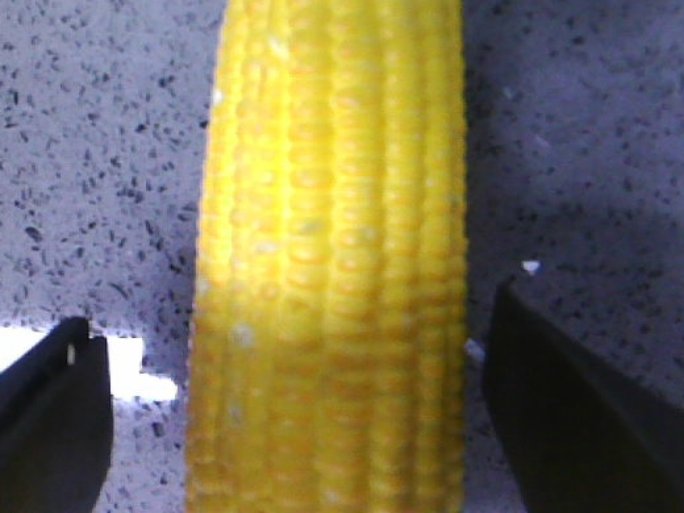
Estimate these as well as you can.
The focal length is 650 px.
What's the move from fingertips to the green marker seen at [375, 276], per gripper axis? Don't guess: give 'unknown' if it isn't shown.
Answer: unknown
